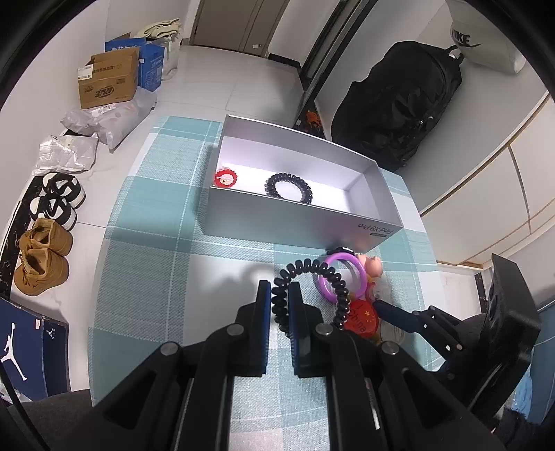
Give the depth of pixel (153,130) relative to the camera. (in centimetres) Estimated at 21.1cm.
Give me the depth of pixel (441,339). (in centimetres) It's about 13.7cm away.
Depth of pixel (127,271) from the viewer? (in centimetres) 13.8cm or so.
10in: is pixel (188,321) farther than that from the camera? No.
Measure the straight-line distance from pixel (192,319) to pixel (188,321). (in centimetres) They're about 0.3cm apart.
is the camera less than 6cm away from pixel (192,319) No.
